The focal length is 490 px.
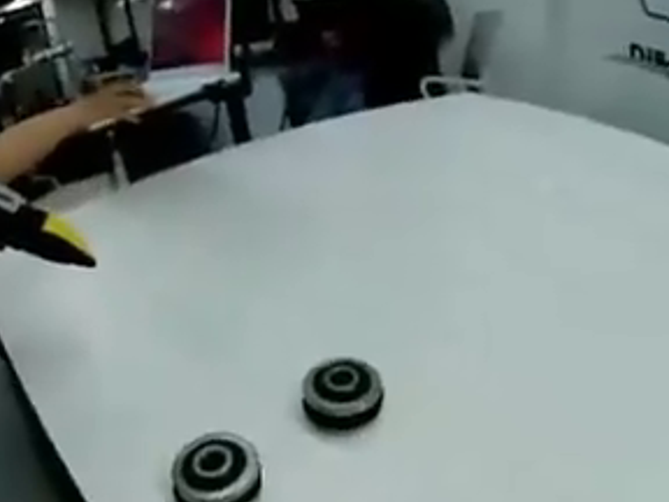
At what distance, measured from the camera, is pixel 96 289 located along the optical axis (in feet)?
1.286

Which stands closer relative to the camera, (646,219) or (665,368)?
(665,368)

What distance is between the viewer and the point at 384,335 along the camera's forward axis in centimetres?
31.6

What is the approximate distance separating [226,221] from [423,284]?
0.222 metres

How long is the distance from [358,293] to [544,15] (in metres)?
1.900

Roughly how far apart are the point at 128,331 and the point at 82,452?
116 millimetres

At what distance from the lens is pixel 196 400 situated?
268 mm

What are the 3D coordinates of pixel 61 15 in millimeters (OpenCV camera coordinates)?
(-2502, -2510, 3944)

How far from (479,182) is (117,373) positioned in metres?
0.457

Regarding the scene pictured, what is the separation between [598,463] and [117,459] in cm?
26.1

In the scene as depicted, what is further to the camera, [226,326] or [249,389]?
[226,326]

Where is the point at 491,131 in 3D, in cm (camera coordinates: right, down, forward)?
(27.2, -21.5, 81.0)

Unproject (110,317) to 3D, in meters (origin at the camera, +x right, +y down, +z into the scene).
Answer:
(-0.173, 0.047, 0.351)

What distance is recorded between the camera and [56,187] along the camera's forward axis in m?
2.926

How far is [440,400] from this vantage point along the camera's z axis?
26.3 cm

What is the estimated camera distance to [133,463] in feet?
0.740

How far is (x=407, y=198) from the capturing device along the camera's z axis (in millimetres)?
526

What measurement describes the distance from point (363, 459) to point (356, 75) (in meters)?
2.022

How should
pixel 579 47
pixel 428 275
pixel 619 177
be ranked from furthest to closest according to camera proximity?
1. pixel 579 47
2. pixel 619 177
3. pixel 428 275

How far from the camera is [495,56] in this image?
76.69 inches

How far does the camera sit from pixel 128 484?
21.3cm

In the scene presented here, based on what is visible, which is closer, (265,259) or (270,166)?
(265,259)

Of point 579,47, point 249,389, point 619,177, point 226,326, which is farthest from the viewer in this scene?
point 579,47
